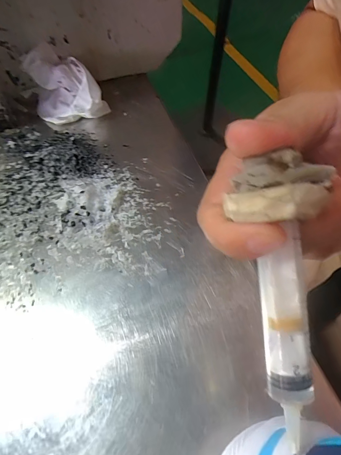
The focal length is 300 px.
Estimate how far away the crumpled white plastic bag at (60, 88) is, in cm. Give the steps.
Opposite edges: (40, 43), (78, 120)
Actual size: about 8.5 cm
Size in pixels = sqrt((78 - 40)^2 + (120 - 43)^2) = 86 px
Depth = focal length * actual size / size in pixels = 300 * 8.5 / 86 = 29.7 cm
